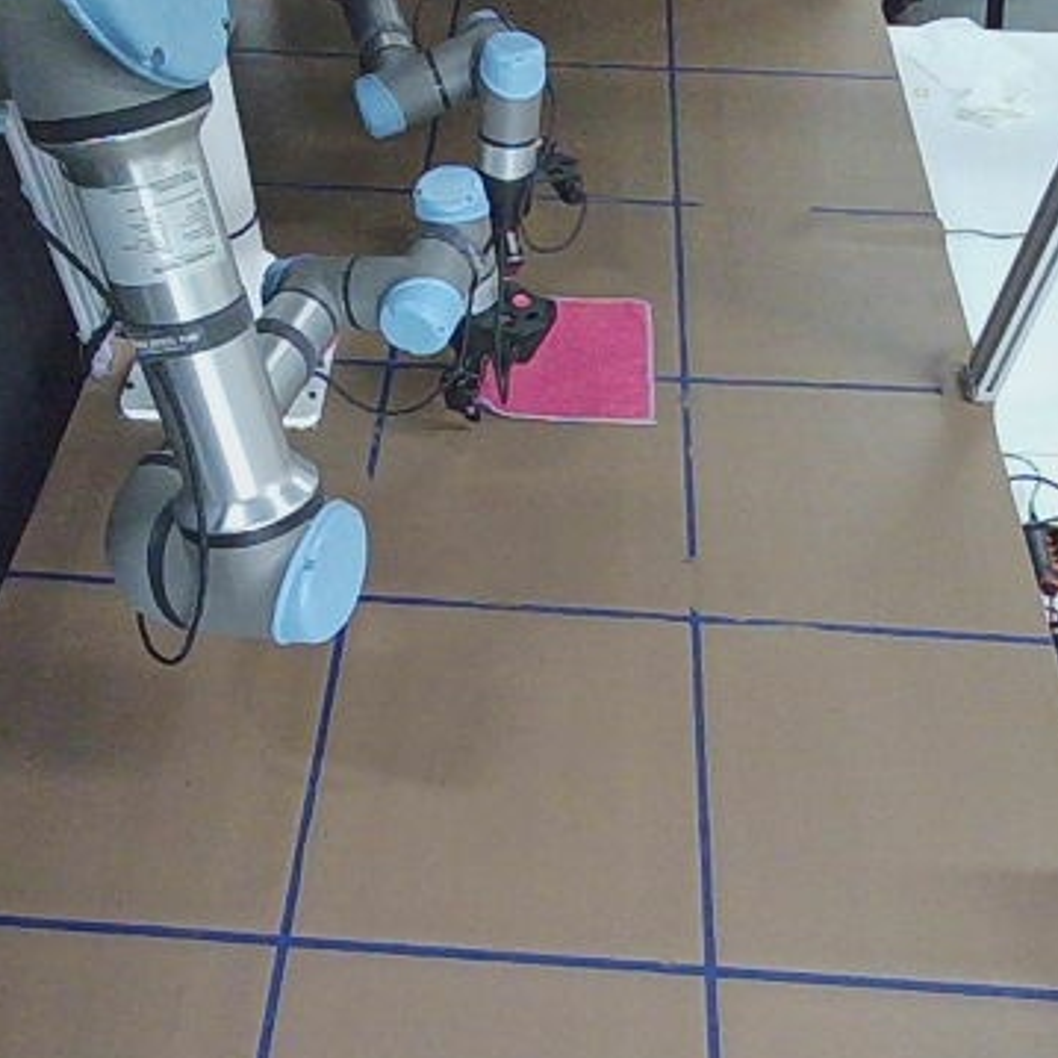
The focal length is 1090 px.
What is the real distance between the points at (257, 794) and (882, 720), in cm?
66.3
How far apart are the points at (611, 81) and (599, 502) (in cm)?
100.1
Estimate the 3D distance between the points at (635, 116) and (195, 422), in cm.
138.9
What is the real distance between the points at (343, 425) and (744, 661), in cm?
59.6
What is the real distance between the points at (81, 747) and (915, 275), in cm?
131.6
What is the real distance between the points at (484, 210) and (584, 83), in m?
0.95
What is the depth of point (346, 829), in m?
1.09
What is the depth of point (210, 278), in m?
0.72
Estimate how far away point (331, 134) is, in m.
1.80
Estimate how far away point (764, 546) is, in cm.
130.2
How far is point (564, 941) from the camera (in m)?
1.02
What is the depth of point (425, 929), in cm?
102.8
